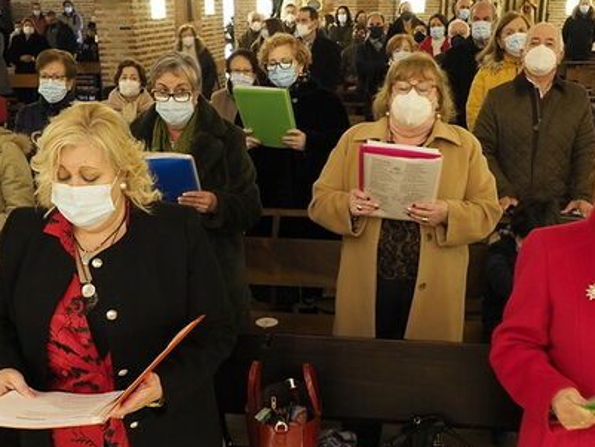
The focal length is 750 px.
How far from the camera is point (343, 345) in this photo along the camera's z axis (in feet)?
8.93

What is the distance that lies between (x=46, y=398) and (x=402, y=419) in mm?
1347

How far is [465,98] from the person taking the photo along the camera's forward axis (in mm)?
6789

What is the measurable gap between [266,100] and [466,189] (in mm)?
1640

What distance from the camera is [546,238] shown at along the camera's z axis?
1.88 meters

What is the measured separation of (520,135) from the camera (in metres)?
3.76

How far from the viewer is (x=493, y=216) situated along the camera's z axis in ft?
9.53

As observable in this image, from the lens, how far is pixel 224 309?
81.6 inches

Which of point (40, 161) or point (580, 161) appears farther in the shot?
point (580, 161)

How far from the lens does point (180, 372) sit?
6.36ft

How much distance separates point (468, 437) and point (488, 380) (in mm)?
1218

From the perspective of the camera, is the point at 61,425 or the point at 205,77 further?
the point at 205,77

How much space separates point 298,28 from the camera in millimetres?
8654

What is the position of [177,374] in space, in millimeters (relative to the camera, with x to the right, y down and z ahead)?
(-308, 389, 1932)

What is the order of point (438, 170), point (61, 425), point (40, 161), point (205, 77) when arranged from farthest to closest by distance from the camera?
point (205, 77) → point (438, 170) → point (40, 161) → point (61, 425)

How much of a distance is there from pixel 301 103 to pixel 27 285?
3.08 meters

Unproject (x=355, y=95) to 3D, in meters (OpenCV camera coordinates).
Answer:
(0.81, -1.77, 10.46)

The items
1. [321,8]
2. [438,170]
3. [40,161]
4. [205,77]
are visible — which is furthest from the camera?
[321,8]

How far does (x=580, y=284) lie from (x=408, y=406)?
109cm

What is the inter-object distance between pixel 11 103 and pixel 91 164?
1124cm

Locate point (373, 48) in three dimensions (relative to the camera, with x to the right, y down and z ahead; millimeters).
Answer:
(1042, -2406, 10337)

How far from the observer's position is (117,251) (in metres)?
1.96

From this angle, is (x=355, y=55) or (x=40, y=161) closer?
(x=40, y=161)
